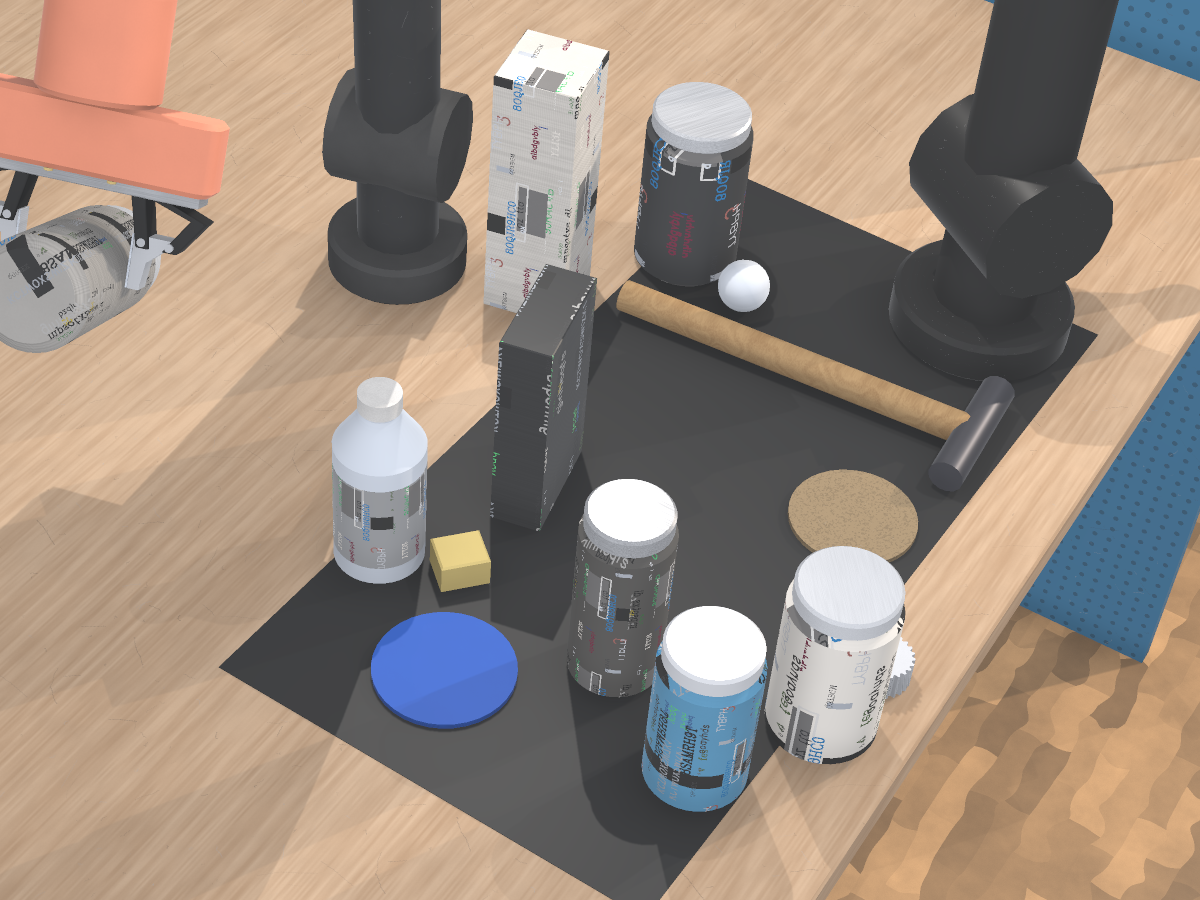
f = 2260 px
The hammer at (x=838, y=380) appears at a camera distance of 6 feet.
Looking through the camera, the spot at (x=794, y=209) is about 6 feet away.
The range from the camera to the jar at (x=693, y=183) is 6 feet.
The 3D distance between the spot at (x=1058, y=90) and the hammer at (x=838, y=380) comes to 1 foot.
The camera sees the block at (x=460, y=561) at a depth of 5 feet.
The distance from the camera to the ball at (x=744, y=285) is 6 feet.
